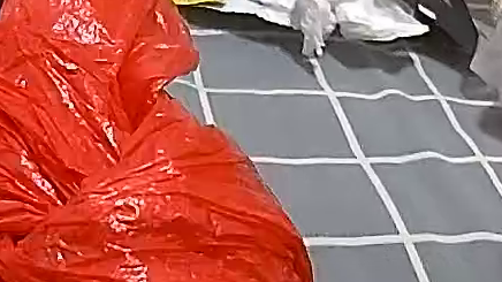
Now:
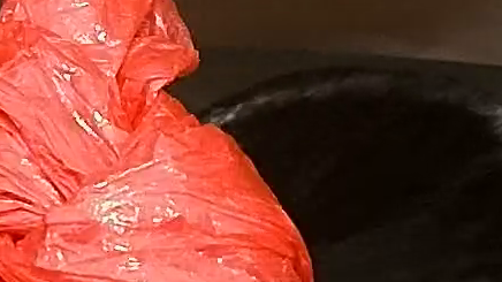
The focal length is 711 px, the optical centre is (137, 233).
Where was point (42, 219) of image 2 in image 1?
moved
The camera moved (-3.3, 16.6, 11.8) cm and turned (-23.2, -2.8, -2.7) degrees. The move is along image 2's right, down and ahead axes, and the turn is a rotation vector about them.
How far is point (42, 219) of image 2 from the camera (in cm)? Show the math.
Same point in image 1: it moved, so can't triangulate
Depth ≈ 8.8 cm
